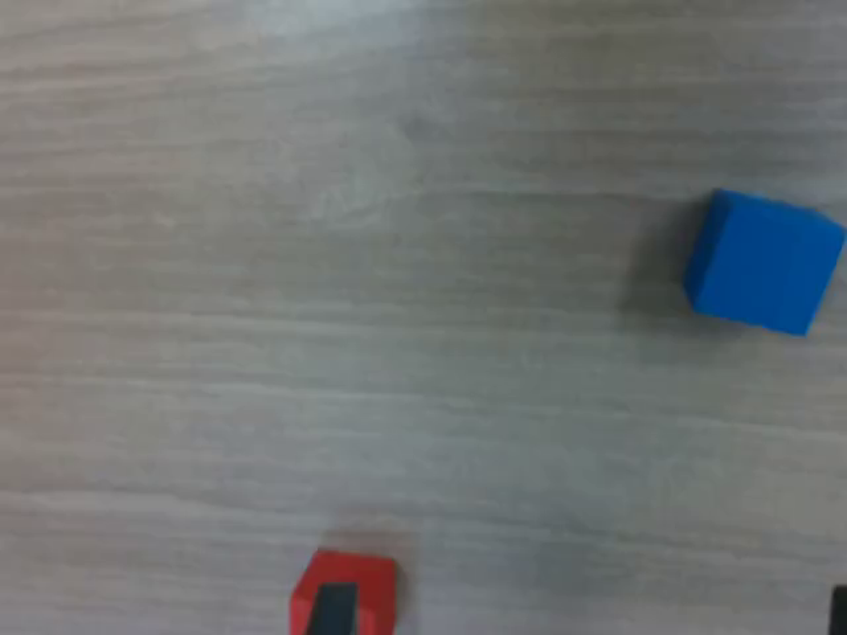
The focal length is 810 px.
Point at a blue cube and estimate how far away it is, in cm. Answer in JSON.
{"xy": [765, 254], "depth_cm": 17.7}
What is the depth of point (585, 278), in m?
0.21
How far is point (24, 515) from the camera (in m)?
0.27
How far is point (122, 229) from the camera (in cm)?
23.3
